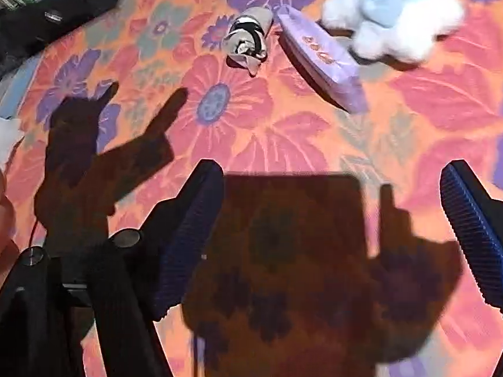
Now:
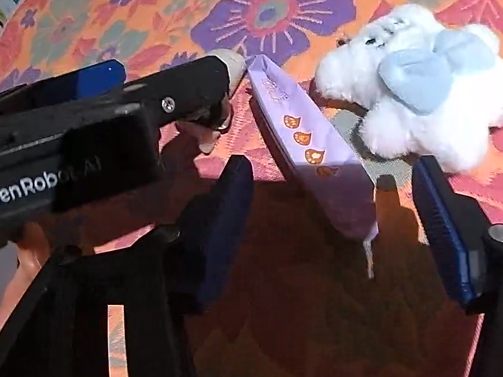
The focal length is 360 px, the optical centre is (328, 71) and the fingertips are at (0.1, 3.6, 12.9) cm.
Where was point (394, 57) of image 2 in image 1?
out of view
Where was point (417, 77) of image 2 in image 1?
[381, 5]
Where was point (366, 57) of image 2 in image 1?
out of view
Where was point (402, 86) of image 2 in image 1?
[373, 12]
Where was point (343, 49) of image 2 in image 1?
out of view
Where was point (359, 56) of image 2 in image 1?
out of view
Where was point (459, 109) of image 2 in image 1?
[409, 22]
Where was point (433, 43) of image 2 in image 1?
out of view
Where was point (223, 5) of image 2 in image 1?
out of view
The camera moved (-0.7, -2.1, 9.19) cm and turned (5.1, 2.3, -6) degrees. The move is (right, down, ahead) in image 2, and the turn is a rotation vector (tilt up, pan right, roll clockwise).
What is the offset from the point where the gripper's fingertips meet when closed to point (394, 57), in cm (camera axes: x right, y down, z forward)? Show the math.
Same point in image 1: out of view, so can't triangulate
Depth ≈ 15.1 cm
Right of the camera = (x - centre x) · depth / focal length = (394 - 328) · 15.1 / 360 = 2.8 cm
Down from the camera = (y - centre y) · depth / focal length = (57 - 71) · 15.1 / 360 = -0.6 cm
Offset = (right, down, depth) - fingertips = (2.8, -0.6, 15.1) - (0.1, 3.6, 12.9) = (2.7, -4.2, 2.2) cm
Between the fingers? no
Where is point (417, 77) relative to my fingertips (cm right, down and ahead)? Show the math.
Same point in image 1: (381, 5)
Lens distortion: small
Corrected for the turn = (381, 5) rotated by (-5.1, -2.3, 6) degrees = (371, 43)
Parallax in x = 371 - 417 = -46 px
Pixels from centre = 371 - 328 = 43 px
Depth = (focal length · move right - pixels from centre · move ahead) / parallax = (360 · (-0.7) - 43 · 9.19) / (-46) = (-252 - 395.17) / (-46) = -647.17 / (-46) = 14.1 cm
Right of the camera = (x - centre x) · depth / focal length = (417 - 328) · 14.1 / 360 = 3.5 cm
Down from the camera = (y - centre y) · depth / focal length = (77 - 71) · 14.1 / 360 = 0.2 cm
Offset = (right, down, depth) - fingertips = (3.5, 0.2, 14.1) - (0.1, 3.6, 12.9) = (3.4, -3.4, 1.2) cm
Between the fingers? no
